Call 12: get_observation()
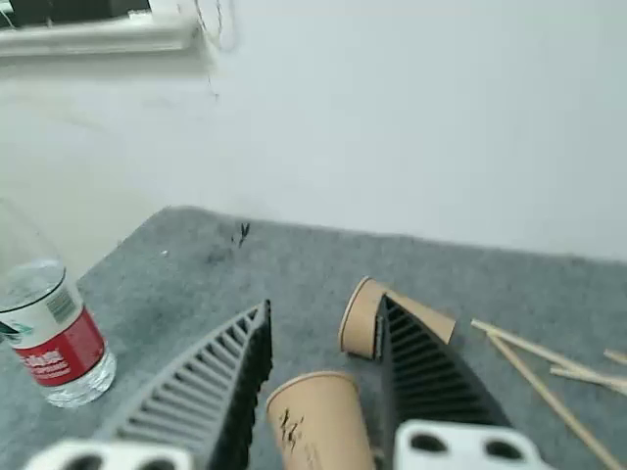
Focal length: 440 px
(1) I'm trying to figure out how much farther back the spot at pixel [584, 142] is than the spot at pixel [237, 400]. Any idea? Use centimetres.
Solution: ~36.8 centimeters
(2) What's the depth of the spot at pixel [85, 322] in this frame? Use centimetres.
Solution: ~38.1 centimeters
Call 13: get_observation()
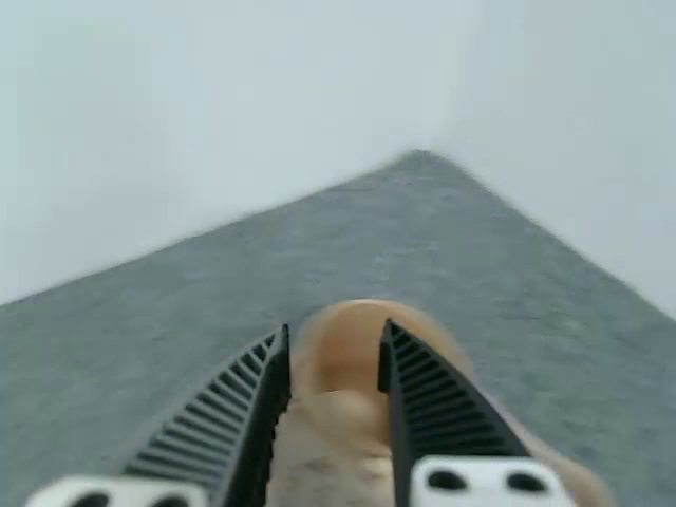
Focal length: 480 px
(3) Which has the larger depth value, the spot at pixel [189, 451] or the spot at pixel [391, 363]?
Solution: The spot at pixel [391, 363]
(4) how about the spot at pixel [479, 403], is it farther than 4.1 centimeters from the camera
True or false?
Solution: True
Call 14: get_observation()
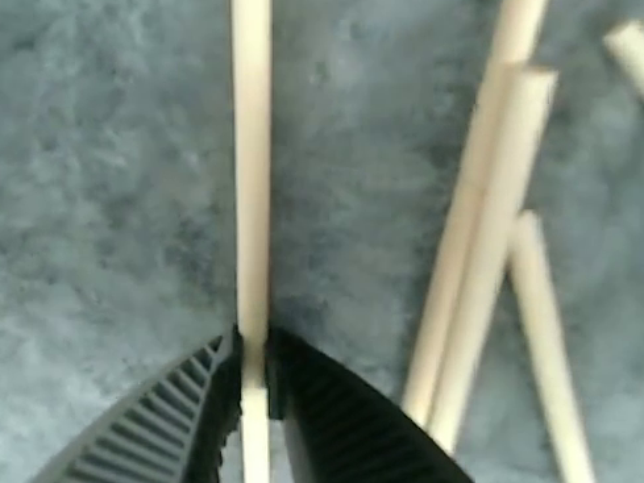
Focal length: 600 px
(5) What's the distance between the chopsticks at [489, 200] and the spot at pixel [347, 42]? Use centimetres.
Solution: ~3.8 centimeters
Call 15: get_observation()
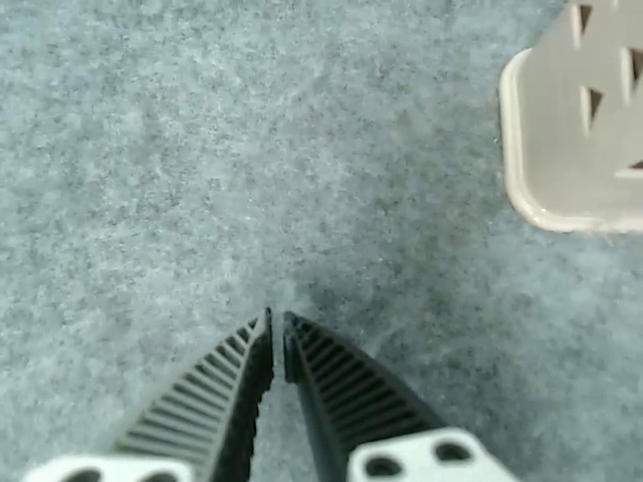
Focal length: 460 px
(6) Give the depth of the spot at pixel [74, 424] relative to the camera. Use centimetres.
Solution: ~13.9 centimeters
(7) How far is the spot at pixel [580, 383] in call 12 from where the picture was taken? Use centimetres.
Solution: ~39.9 centimeters
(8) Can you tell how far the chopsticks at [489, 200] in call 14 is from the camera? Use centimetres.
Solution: ~11.0 centimeters
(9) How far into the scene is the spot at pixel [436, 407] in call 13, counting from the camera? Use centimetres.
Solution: ~9.0 centimeters
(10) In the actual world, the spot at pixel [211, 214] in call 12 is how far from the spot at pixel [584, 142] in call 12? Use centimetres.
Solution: ~45.1 centimeters
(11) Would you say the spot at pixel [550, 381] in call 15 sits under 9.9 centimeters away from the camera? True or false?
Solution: False
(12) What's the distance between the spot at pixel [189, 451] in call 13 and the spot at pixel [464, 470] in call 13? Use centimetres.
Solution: ~4.4 centimeters
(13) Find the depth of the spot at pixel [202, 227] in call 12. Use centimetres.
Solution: ~59.4 centimeters
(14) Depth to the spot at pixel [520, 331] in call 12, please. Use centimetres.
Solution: ~44.3 centimeters
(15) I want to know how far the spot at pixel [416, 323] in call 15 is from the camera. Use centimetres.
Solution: ~14.5 centimeters
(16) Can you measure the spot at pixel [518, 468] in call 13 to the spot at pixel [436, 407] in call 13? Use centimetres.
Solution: ~2.0 centimeters
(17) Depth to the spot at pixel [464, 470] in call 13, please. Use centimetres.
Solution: ~7.2 centimeters
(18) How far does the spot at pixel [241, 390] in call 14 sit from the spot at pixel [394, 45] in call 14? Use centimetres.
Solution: ~7.2 centimeters
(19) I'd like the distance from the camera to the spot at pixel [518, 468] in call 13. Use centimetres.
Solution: ~7.3 centimeters
